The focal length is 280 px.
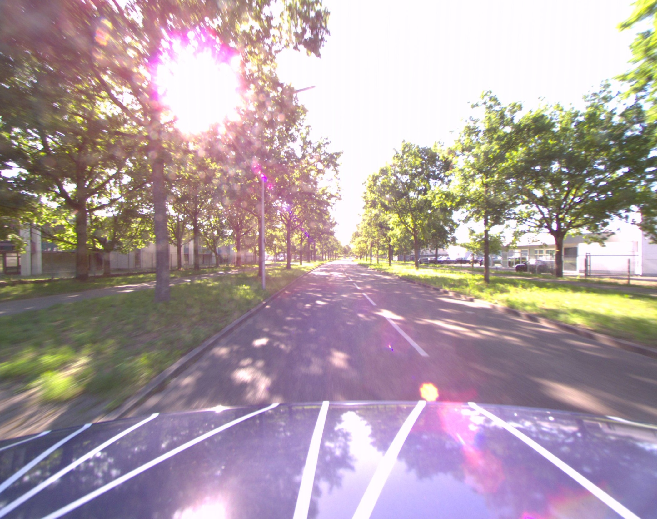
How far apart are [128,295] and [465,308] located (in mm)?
12479

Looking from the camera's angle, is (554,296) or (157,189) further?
(554,296)

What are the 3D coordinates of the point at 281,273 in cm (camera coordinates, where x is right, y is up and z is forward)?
(-413, -119, 2535)

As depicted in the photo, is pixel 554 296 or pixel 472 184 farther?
pixel 472 184

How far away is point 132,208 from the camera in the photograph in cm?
2359

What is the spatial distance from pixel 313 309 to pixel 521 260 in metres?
43.8

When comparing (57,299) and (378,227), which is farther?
(378,227)

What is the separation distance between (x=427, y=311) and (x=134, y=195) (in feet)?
79.0

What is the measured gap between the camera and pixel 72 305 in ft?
28.8

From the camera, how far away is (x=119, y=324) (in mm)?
6349

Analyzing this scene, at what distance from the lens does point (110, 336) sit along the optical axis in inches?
213

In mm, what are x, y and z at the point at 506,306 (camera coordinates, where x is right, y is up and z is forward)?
(5367, -1412, 8605)

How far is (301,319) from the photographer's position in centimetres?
760

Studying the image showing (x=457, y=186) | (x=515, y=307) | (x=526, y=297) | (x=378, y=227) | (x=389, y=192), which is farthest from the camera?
(x=378, y=227)

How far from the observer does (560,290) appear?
1117 cm

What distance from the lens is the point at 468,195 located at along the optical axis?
14094 millimetres

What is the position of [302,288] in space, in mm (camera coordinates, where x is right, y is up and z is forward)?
(-1368, -1530, 15321)

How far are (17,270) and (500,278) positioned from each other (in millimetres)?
49195

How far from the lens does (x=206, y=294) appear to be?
440 inches

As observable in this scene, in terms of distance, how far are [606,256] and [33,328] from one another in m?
44.9

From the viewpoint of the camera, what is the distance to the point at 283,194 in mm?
18567

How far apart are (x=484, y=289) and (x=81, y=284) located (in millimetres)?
19040

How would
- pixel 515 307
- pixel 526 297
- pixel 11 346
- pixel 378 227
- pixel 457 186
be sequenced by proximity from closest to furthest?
pixel 11 346 → pixel 515 307 → pixel 526 297 → pixel 457 186 → pixel 378 227
